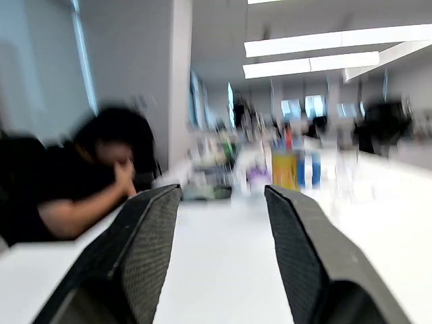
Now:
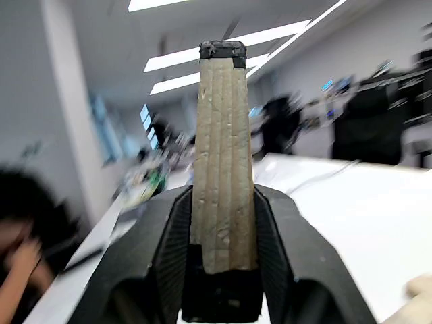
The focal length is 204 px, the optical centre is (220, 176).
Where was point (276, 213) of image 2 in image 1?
on the gripper
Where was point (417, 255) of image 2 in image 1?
out of view
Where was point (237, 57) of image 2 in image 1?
moved
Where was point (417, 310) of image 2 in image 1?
out of view
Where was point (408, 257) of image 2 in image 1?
out of view
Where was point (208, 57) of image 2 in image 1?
moved
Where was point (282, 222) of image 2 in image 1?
on the gripper
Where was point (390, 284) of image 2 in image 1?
out of view
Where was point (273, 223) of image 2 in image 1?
on the gripper
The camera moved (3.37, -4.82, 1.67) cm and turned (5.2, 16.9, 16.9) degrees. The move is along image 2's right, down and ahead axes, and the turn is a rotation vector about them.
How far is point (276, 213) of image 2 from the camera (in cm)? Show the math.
Match in image 1: it moves with the camera, so can't triangulate
Estimated depth: about 6.8 cm
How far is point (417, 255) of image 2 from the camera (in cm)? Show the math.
Match in image 1: out of view, so can't triangulate
Estimated depth: about 34.0 cm
